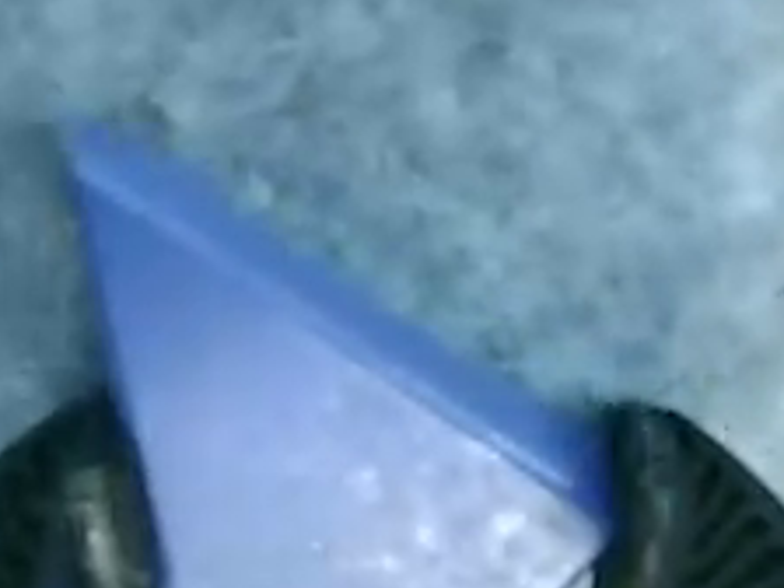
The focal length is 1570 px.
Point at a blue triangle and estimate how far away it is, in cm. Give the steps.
Location: (376, 509)
Opposite edges: (160, 521), (585, 429)
Apparent span = sqrt((585 - 160)^2 + (521 - 429)^2) = 435 px
Physical span ≈ 3.1 cm
Depth = focal length * physical span / apparent span = 1570 * 3.1 / 435 = 11.2 cm
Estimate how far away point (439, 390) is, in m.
0.11
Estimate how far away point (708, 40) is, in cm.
10.6
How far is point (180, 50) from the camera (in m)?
0.10
